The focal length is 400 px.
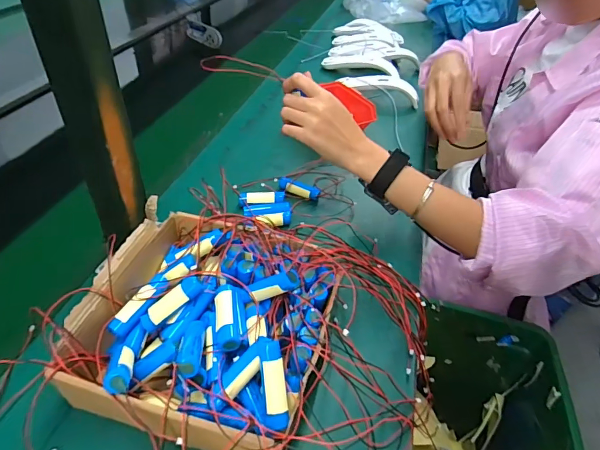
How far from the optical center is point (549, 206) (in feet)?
1.464

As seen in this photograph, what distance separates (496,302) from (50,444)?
658 millimetres

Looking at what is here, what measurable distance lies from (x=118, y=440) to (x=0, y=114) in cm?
67.9

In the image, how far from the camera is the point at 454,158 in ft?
3.483

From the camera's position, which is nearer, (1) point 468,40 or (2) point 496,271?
(2) point 496,271

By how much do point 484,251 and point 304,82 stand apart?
0.977 ft

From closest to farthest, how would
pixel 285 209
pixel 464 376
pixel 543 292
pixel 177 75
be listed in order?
pixel 543 292 < pixel 285 209 < pixel 464 376 < pixel 177 75

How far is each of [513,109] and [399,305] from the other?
0.391 meters

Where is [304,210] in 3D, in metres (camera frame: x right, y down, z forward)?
(0.009, -0.024, 0.620)

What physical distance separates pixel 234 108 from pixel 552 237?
62.7 centimetres

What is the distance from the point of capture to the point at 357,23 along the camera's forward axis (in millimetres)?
1179

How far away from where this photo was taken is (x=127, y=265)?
429 mm

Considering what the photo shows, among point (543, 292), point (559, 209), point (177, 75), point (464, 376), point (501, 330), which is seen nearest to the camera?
point (559, 209)

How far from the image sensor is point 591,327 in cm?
137.7

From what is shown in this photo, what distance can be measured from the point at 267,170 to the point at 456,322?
1.438 ft

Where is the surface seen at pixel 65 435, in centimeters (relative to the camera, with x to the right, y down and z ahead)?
(-20.3, 18.2, 38.4)

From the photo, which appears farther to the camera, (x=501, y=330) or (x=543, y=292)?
(x=501, y=330)

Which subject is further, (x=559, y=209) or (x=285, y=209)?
(x=285, y=209)

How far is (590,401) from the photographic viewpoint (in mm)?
1246

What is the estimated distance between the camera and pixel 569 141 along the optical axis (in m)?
0.463

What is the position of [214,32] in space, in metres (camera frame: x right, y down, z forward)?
(-0.228, -0.523, 1.065)

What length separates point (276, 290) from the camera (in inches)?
15.60

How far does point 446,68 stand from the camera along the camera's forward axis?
573mm
